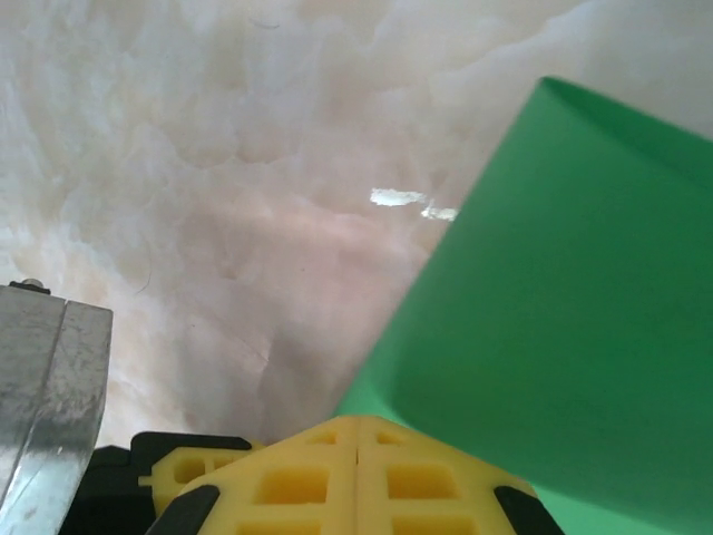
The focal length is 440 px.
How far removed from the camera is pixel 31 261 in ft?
0.864

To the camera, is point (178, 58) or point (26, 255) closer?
point (178, 58)

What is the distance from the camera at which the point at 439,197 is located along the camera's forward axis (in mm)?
114

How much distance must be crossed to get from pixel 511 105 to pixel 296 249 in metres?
0.077

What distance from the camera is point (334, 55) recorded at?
12.5 cm

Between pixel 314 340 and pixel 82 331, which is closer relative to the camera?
pixel 82 331

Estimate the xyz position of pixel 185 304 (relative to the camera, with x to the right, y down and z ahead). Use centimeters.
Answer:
(-7.2, 1.4, 18.3)

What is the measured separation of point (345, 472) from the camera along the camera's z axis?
67 millimetres

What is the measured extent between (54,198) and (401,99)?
0.213 meters

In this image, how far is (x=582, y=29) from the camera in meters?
0.091

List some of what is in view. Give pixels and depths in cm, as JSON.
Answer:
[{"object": "metal bar", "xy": [45, 380], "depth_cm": 6.7}]

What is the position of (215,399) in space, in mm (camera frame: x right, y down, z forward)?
(-59, 53, 182)

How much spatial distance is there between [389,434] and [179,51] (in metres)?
0.155

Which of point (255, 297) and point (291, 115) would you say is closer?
point (291, 115)

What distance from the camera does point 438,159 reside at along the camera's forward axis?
11.3 centimetres

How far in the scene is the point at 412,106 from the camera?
11.4 cm

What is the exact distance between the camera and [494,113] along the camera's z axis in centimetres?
10.3

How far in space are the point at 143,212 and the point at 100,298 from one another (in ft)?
0.209
